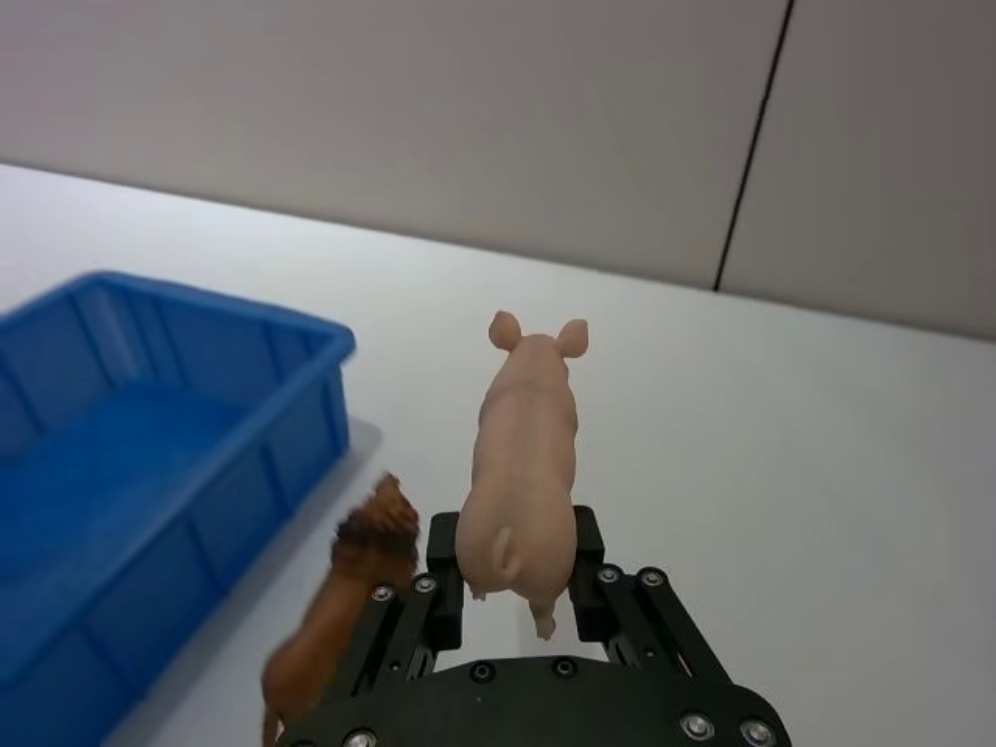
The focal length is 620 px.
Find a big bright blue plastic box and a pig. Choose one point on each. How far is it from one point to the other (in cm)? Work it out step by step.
Big bright blue plastic box: at (175, 413), depth: about 36.0 cm
Pig: at (517, 533), depth: about 15.1 cm
Gap in the image plane: about 19.5 cm
Depth gap = 36.0 - 15.1 = 20.9 cm
Straight-line distance = sqrt(gap in the image plane^2 + depth gap^2) = sqrt(19.5^2 + 20.9^2) = 28.6 cm
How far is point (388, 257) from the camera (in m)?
0.53
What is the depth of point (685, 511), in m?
0.32
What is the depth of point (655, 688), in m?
0.10
